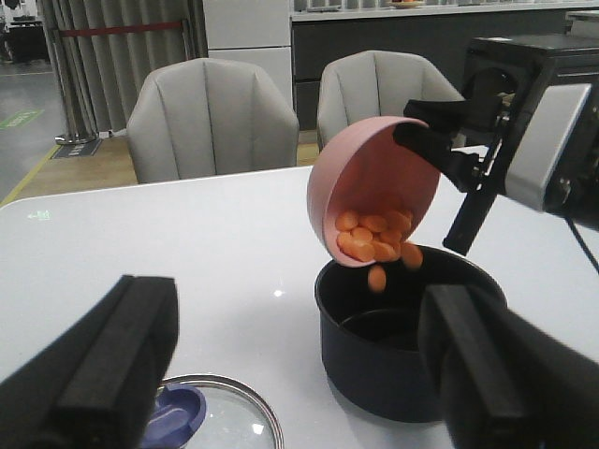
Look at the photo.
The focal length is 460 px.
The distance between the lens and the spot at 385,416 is 16 inches.
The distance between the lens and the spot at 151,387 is 4 inches.
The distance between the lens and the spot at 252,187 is 35 inches.
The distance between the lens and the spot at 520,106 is 13 inches.
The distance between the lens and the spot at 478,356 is 3 inches.
